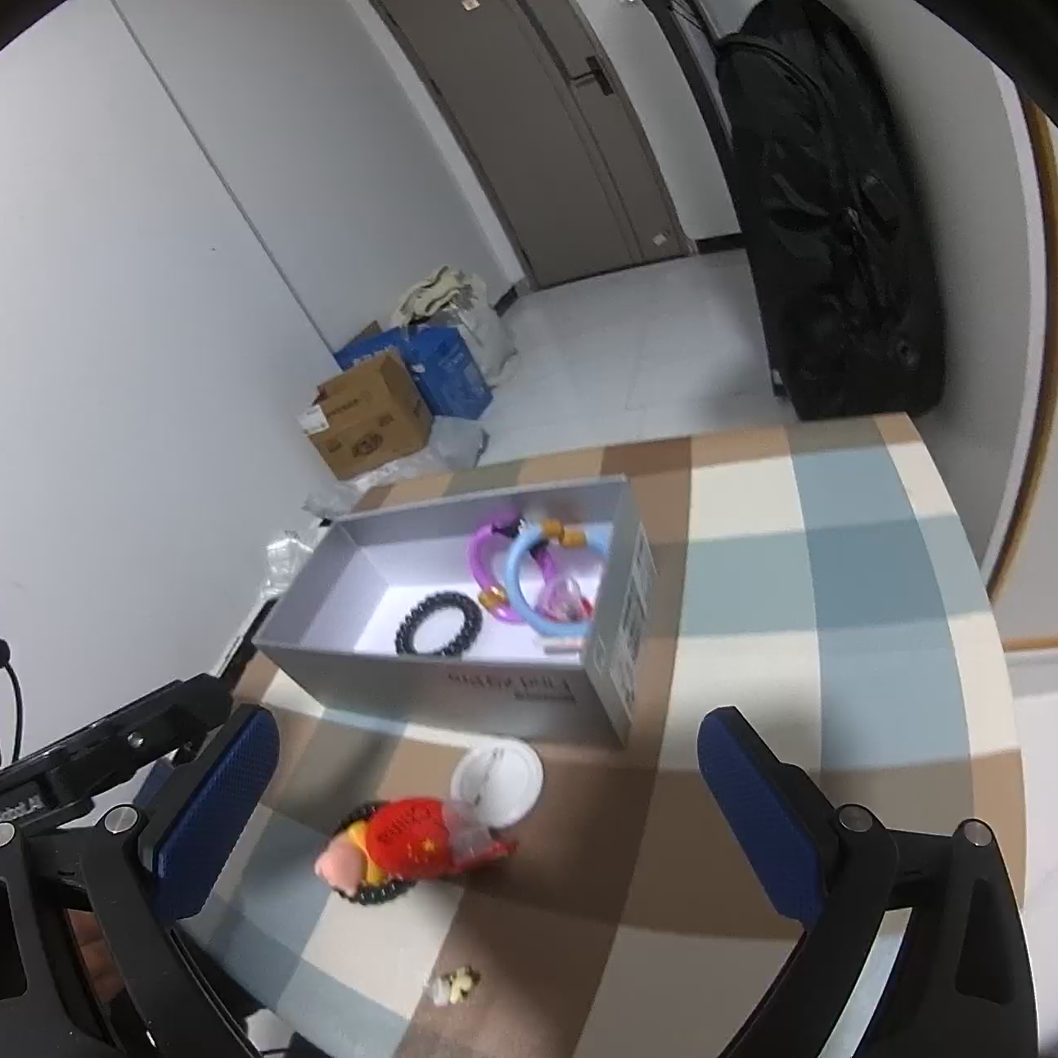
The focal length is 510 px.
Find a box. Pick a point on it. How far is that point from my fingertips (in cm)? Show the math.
Where the fingertips would meet: at (494, 701), depth ~ 12.9 cm
Box: at (370, 416), depth ~ 113.9 cm
Ahead = object depth - fingertip depth = 113.9 - 12.9 = 101.0 cm
Right of the fingertips ~ -28.6 cm
Down from the fingertips ~ -38.2 cm
Distance = sqrt(ahead**2 + right**2 + down**2) = sqrt(101.0**2 + (-28.6)**2 + (-38.2)**2) = 111.7 cm
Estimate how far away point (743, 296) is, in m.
1.422
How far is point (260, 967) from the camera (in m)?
0.163
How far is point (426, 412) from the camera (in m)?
1.253
